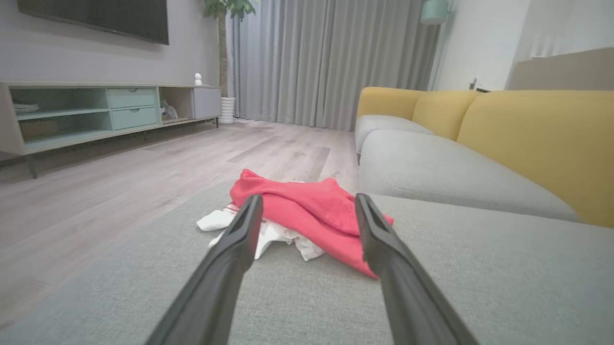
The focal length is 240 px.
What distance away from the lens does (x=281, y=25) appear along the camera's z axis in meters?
3.404

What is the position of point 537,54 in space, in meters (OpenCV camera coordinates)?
(1.527, -0.853, 1.464)

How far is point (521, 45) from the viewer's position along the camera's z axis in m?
1.480

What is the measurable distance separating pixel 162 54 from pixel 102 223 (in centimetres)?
213.6

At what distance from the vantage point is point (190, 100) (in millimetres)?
2397

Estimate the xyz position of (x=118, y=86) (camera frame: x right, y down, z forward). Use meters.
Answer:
(-1.334, -0.682, 1.603)

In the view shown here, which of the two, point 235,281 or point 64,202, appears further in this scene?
point 64,202

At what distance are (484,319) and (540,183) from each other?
36.42 inches

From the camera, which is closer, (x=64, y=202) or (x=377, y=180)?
(x=377, y=180)

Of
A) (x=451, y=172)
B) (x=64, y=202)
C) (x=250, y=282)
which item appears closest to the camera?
(x=250, y=282)

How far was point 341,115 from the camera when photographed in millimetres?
3700

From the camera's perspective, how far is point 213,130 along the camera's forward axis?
282.8 centimetres

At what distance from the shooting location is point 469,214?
42.2cm

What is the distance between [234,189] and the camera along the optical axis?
36.5 centimetres

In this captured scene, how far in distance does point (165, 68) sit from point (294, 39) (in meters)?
1.906

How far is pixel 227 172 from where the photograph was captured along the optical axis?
1564mm

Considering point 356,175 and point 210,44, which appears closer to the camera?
point 356,175

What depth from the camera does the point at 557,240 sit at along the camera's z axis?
35.1cm

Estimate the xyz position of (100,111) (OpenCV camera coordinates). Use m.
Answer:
(-1.409, -0.485, 1.534)

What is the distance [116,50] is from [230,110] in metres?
1.462

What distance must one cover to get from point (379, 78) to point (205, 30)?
244.3 cm

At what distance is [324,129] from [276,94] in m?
0.982

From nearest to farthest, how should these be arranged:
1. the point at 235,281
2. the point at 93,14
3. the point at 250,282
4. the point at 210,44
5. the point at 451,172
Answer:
the point at 235,281 → the point at 250,282 → the point at 451,172 → the point at 93,14 → the point at 210,44
